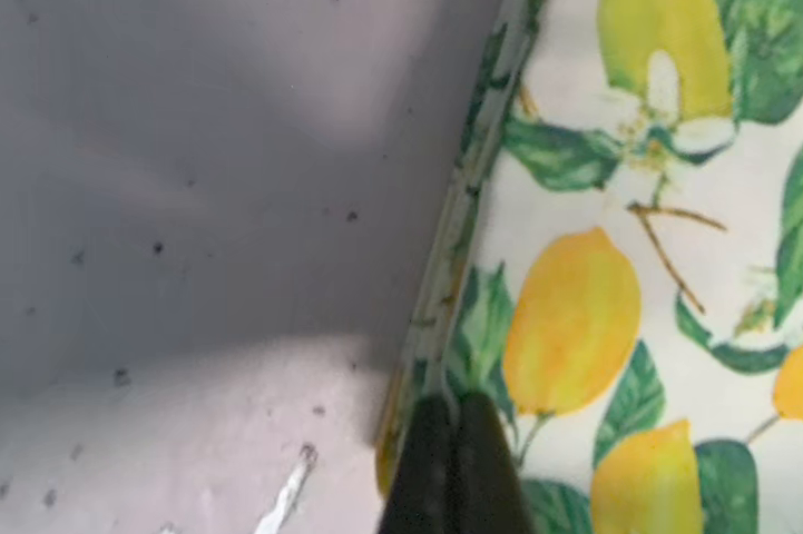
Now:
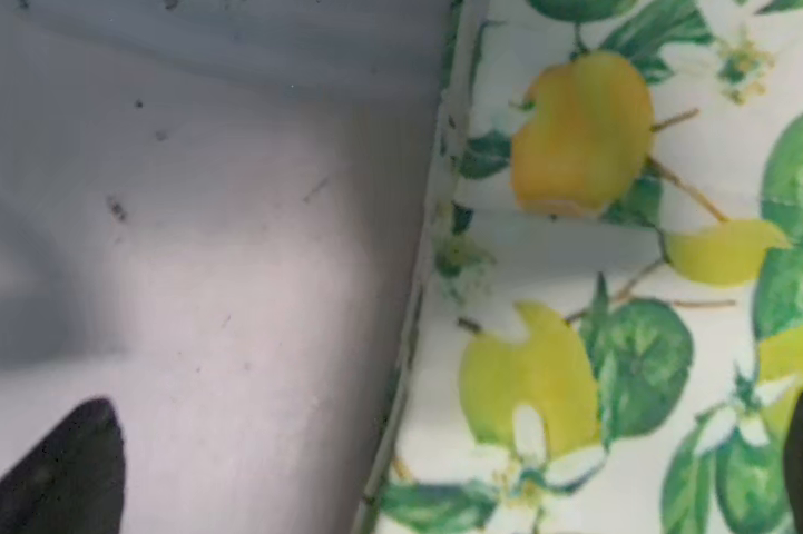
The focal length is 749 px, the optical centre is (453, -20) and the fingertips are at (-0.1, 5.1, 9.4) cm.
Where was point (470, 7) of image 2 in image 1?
out of view
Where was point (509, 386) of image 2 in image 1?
[647, 30]
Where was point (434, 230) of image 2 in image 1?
out of view
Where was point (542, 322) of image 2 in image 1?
out of view
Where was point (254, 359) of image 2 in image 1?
out of view
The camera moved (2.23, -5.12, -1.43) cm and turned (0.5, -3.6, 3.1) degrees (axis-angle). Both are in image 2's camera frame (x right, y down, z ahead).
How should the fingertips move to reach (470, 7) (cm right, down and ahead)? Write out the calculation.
Match in image 1: out of view, so can't triangulate
Estimated depth ~ 10.1 cm
Right of the camera = (x - centre x) * depth / focal length = (470 - 453) * 10.1 / 749 = 0.2 cm
Down from the camera = (y - centre y) * depth / focal length = (7 - (-20)) * 10.1 / 749 = 0.4 cm
Offset = (right, down, depth) - fingertips = (0.2, 0.4, 10.1) - (-0.1, 5.1, 9.4) = (0.3, -4.7, 0.7) cm
If I closed now, would that point be between the fingertips? no
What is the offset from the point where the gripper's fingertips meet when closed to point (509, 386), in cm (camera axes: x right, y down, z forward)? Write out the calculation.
Match in image 1: (647, 30)
Lens distortion: small
Without the rotation = (647, 30) rotated by (-0.5, 3.6, -3.1) degrees = (701, 26)
Disparity in y = 26 - 386 = -360 px
Pixels from centre = 26 - (-20) = 46 px
Depth = (focal length * move down - pixels from centre * move ahead) / disparity = (749 * (-5.12) - 46 * (-1.43)) / (-360) = (-3834.88 - (-65.78)) / (-360) = -3769.1 / (-360) = 10.5 cm
Right of the camera ~ 0.8 cm
Down from the camera ~ 5.2 cm
Offset = (right, down, depth) - fingertips = (0.8, 5.2, 10.5) - (-0.1, 5.1, 9.4) = (0.9, 0.1, 1.1) cm
If I closed now, would that point be between the fingertips? maybe
